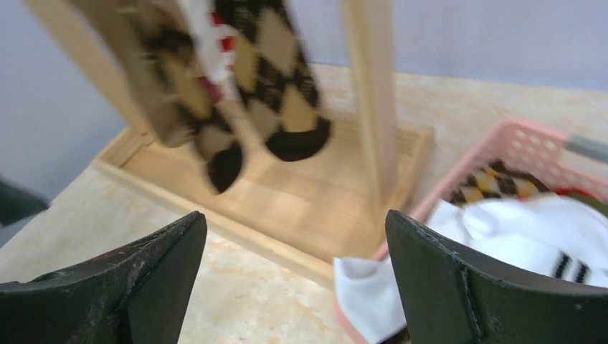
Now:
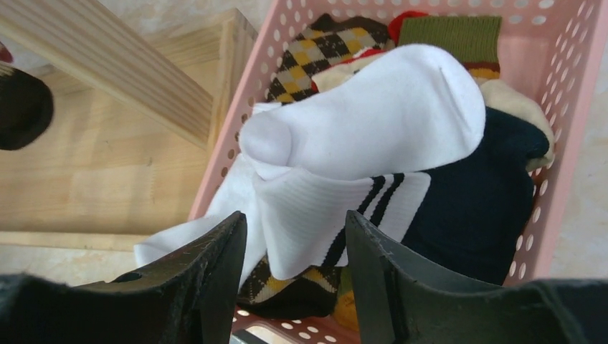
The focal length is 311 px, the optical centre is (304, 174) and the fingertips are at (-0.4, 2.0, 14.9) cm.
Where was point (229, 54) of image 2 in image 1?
[420, 157]
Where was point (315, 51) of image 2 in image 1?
[494, 184]
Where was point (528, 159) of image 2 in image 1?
out of view
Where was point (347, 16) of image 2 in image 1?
[518, 169]
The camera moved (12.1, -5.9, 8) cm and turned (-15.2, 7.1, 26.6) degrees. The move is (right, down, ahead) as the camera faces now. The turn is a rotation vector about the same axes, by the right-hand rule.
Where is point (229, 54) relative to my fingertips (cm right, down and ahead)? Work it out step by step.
Match in image 1: (420, 157)
Lens distortion: small
Corrected for the turn = (420, 157) rotated by (15.2, -7.1, -26.6) degrees = (346, 32)
Parallax in x = 346 - 229 = 117 px
Pixels from centre = 346 - 304 = 42 px
Depth = (focal length · move right - pixels from centre · move ahead) / parallax = (311 · 12.1 - 42 · 8) / 117 = (3763.1 - 336) / 117 = 3427.1 / 117 = 29.3 cm
Right of the camera = (x - centre x) · depth / focal length = (229 - 304) · 29.3 / 311 = -7.1 cm
Down from the camera = (y - centre y) · depth / focal length = (54 - 174) · 29.3 / 311 = -11.3 cm
From the fingertips = (right, down, depth) - fingertips = (-7.1, -11.3, 29.3) - (-0.4, 2.0, 14.9) = (-6.7, -13.3, 14.4) cm
If I closed now, would that point be between the fingertips? no
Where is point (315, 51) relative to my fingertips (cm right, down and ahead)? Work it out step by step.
Match in image 1: (494, 184)
Lens distortion: small
Corrected for the turn = (494, 184) rotated by (15.2, -7.1, -26.6) degrees = (421, 26)
Parallax in x = 421 - 315 = 106 px
Pixels from centre = 421 - 304 = 117 px
Depth = (focal length · move right - pixels from centre · move ahead) / parallax = (311 · 12.1 - 117 · 8) / 106 = (3763.1 - 936) / 106 = 2827.1 / 106 = 26.7 cm
Right of the camera = (x - centre x) · depth / focal length = (315 - 304) · 26.7 / 311 = 0.9 cm
Down from the camera = (y - centre y) · depth / focal length = (51 - 174) · 26.7 / 311 = -10.6 cm
From the fingertips = (right, down, depth) - fingertips = (0.9, -10.6, 26.7) - (-0.4, 2.0, 14.9) = (1.3, -12.6, 11.8) cm
If I closed now, would that point be between the fingertips? no
